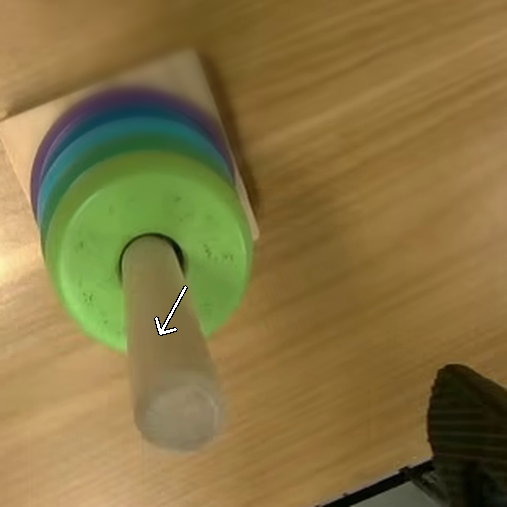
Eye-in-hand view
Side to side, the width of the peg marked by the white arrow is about 1.5 centimetres.
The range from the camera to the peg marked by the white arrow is 11.7 centimetres.
